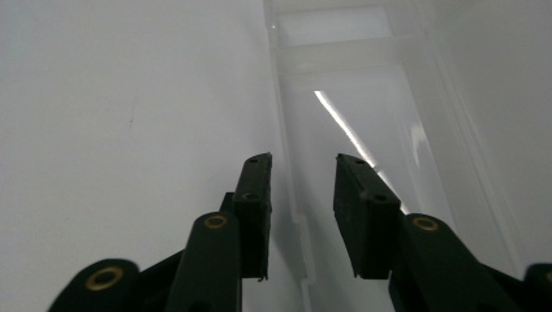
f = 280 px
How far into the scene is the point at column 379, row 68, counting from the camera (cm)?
14.9cm
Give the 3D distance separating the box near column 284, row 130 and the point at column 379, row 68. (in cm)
6.2cm
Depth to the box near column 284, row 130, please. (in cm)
13.6cm
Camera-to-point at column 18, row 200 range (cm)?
12.6cm
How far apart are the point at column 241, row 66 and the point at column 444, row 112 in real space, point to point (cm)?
10.5cm
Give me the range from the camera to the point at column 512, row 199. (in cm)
12.5cm
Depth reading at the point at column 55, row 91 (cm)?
14.5cm
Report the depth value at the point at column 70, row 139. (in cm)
13.6cm
